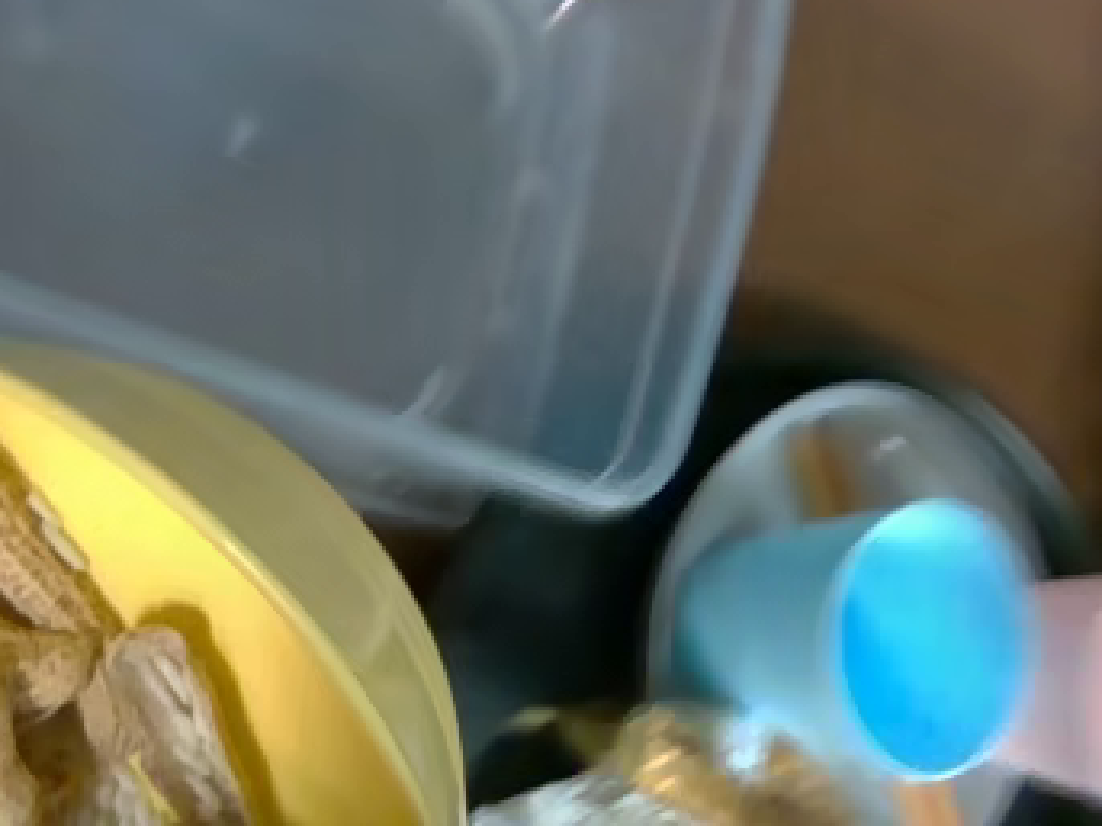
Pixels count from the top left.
(1) how long is the light-blue cup actually, not in the image
Report lengths in centimeters.
Solution: 10 cm
(2) Let me know whether the light-blue cup exceeds 5 cm in width. (Y/N)
Solution: Y
